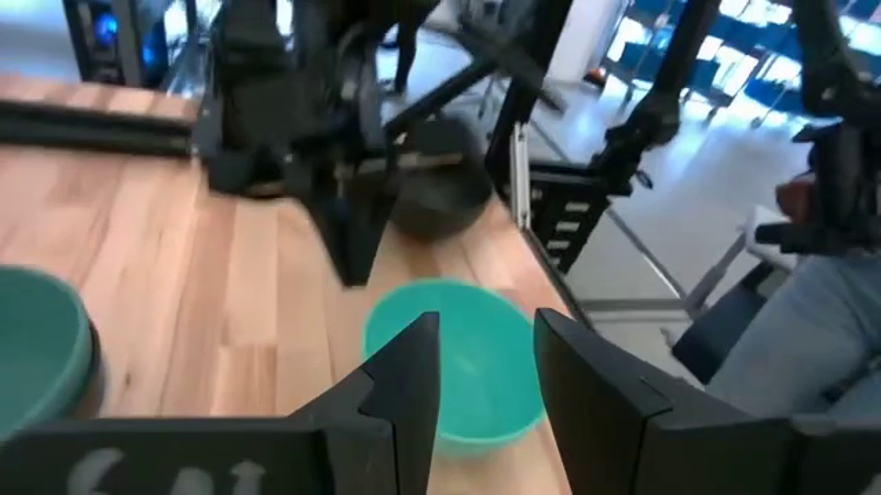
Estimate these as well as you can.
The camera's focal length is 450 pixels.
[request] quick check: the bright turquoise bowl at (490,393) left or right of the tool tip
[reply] It's right for the bright turquoise bowl at (490,393).
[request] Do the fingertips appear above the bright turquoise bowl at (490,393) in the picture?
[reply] Yes.
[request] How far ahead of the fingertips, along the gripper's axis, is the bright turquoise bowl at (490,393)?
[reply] It's 0.214 m.
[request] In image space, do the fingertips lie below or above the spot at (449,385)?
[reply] The fingertips appear above the spot at (449,385) in the shot.
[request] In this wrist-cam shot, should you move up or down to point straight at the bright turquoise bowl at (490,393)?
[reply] Nudge it down.
